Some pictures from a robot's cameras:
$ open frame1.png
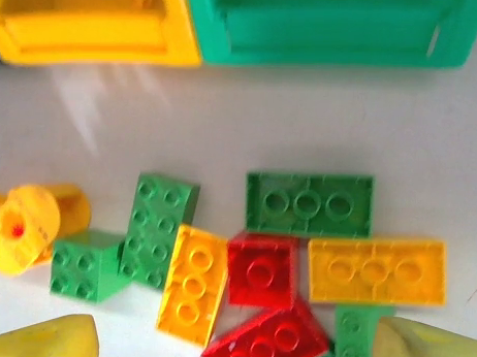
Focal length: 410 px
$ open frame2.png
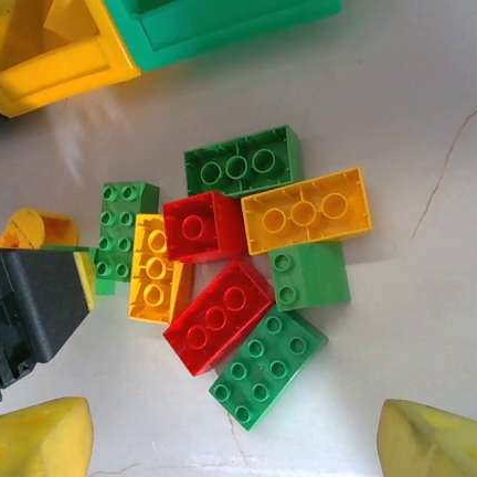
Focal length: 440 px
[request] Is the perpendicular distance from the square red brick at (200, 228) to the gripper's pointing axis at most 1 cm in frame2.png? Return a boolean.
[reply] False
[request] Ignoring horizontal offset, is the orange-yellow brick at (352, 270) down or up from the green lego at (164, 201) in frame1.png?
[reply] down
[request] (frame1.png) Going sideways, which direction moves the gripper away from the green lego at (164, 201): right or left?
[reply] right
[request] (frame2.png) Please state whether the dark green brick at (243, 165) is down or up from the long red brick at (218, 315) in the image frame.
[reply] up
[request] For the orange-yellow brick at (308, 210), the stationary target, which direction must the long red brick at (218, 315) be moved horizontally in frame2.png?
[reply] right
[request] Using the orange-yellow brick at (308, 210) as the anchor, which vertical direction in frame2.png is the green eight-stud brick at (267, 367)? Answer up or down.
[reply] down
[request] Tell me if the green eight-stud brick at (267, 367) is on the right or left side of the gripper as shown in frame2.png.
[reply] right
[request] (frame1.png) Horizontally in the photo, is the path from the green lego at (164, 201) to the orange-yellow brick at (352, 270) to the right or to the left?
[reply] right
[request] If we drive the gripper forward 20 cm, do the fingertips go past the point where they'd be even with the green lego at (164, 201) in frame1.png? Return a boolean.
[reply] True
